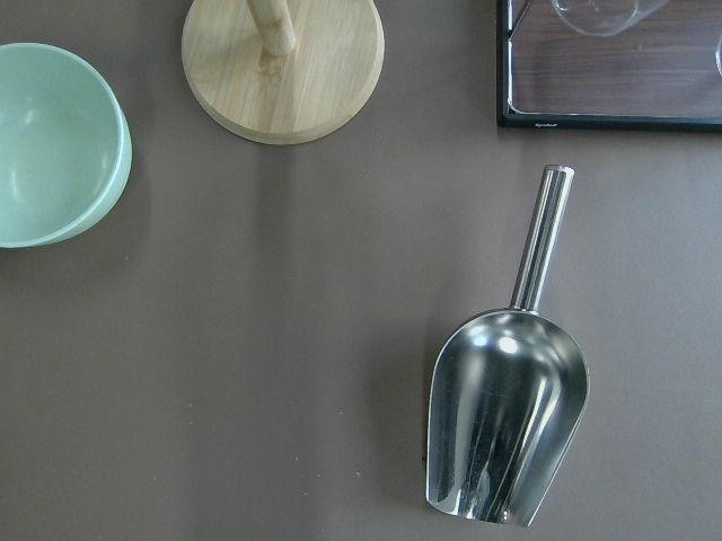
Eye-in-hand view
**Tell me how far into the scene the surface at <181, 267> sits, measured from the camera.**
37.6 centimeters.

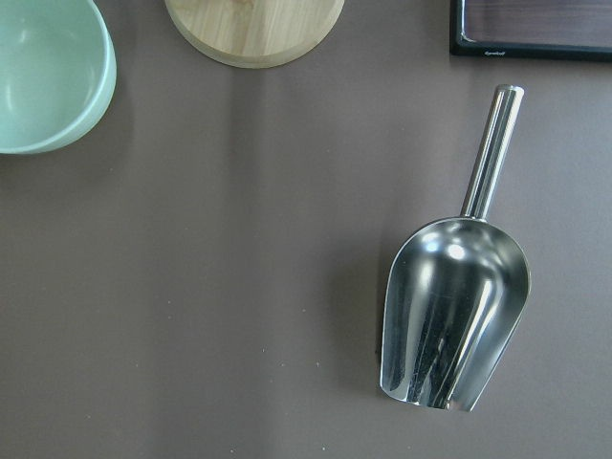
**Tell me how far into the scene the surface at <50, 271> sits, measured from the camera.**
34.8 centimeters.

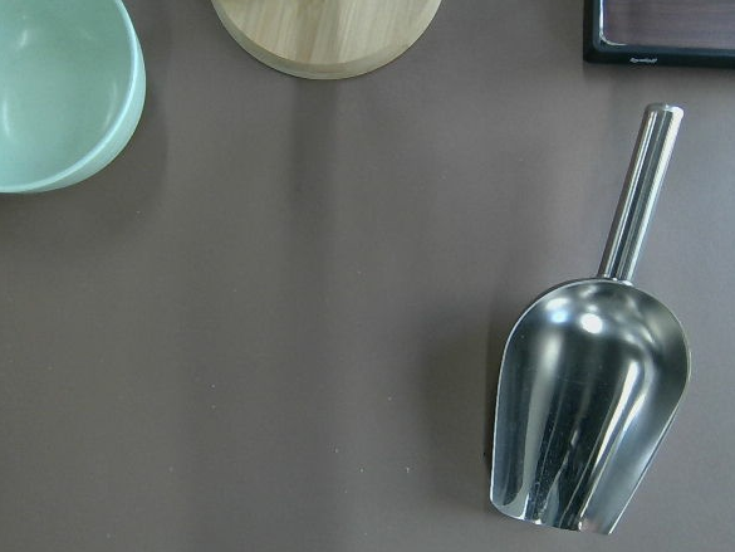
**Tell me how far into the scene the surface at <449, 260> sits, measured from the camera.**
35.0 centimeters.

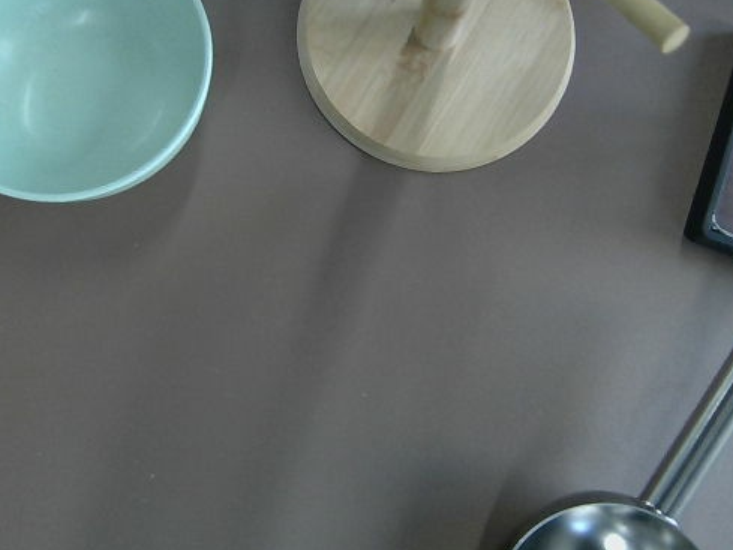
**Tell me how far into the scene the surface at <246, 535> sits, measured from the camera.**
34.2 centimeters.

